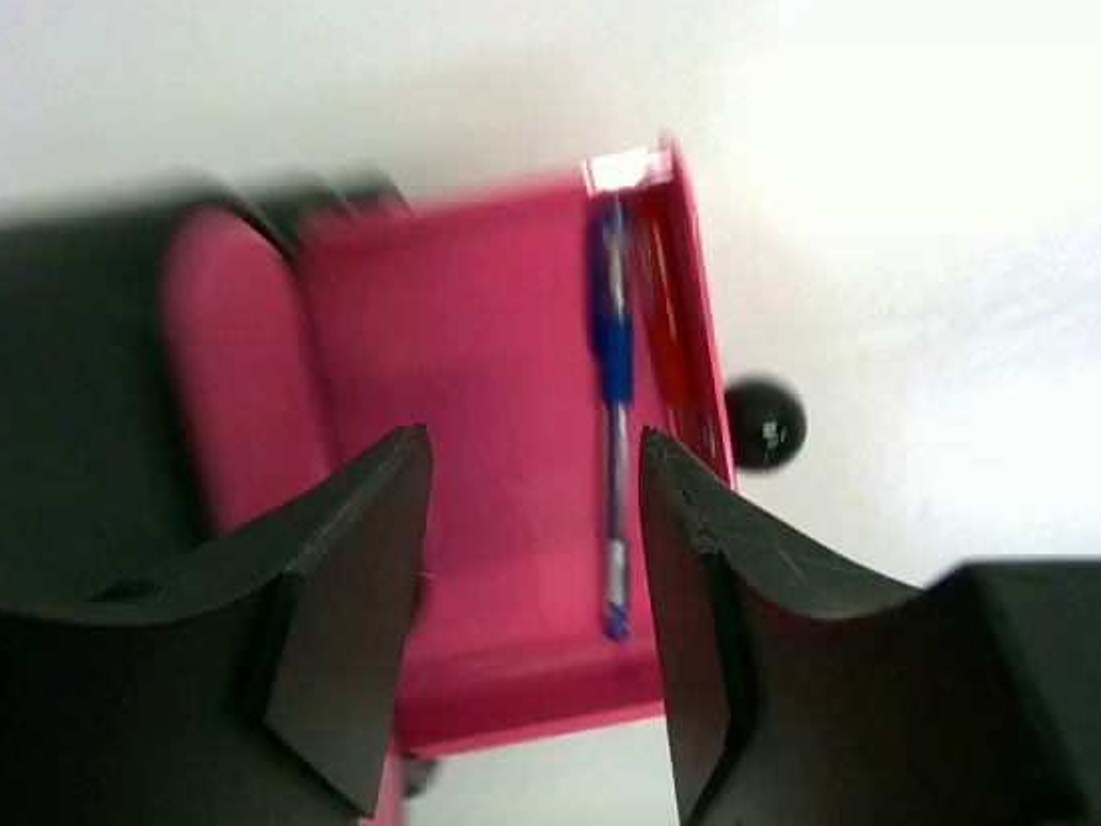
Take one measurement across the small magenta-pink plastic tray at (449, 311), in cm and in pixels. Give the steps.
Actual size ≈ 17.0 cm
Edges: (445, 204), (551, 733)
Apparent size = √((551 − 445)² + (733 − 204)²) = 540 px
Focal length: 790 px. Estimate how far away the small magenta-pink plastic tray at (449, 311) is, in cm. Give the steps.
Distance = focal length × actual size ÷ apparent size = 790 × 17.0 ÷ 540 = 24.9 cm
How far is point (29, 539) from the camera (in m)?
0.15
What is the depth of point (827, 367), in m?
0.32
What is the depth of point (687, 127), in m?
0.30
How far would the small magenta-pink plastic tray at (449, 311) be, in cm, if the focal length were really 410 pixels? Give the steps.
Distance = focal length × actual size ÷ apparent size = 410 × 17.0 ÷ 540 = 12.9 cm
